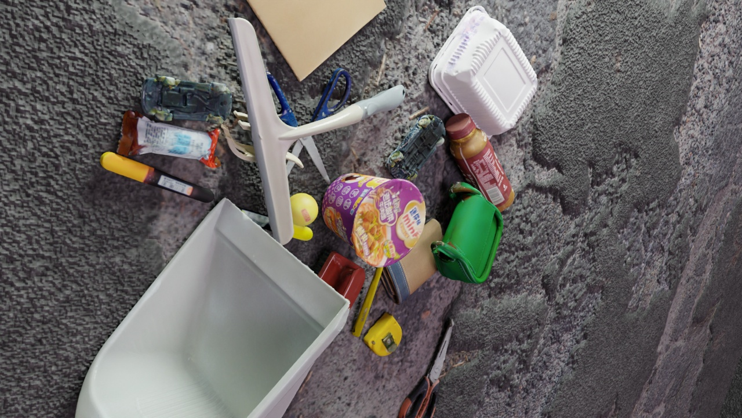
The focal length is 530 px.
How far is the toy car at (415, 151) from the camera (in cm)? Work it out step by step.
Edges: (439, 118), (393, 177)
True size ~ 10.4 cm
Apparent size = sqrt((439 - 393)**2 + (177 - 118)**2) = 75 px
Distance = focal length * true size / apparent size = 530 * 10.4 / 75 = 73.5 cm
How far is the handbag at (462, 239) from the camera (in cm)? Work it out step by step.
Edges: (477, 189), (448, 278)
True size ~ 14.1 cm
Apparent size = sqrt((477 - 448)**2 + (278 - 189)**2) = 94 px
Distance = focal length * true size / apparent size = 530 * 14.1 / 94 = 79.5 cm
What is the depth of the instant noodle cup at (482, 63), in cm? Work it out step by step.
Edges: (444, 42), (529, 102)
True size ~ 15.0 cm
Apparent size = sqrt((529 - 444)**2 + (102 - 42)**2) = 104 px
Distance = focal length * true size / apparent size = 530 * 15.0 / 104 = 76.4 cm
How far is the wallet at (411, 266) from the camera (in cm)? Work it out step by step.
Edges: (442, 232), (387, 294)
True size ~ 12.5 cm
Apparent size = sqrt((442 - 387)**2 + (294 - 232)**2) = 83 px
Distance = focal length * true size / apparent size = 530 * 12.5 / 83 = 79.8 cm
